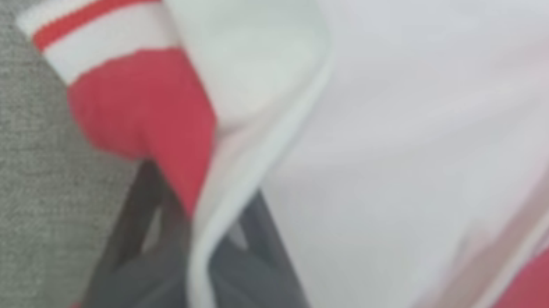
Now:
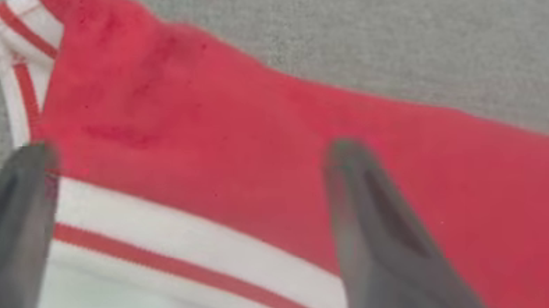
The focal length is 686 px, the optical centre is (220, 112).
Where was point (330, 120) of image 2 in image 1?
hidden
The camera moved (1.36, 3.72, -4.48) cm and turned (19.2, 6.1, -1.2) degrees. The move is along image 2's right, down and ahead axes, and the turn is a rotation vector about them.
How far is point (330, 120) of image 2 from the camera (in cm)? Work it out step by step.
Same point in image 1: hidden, so can't triangulate
Estimated depth ≈ 20.8 cm
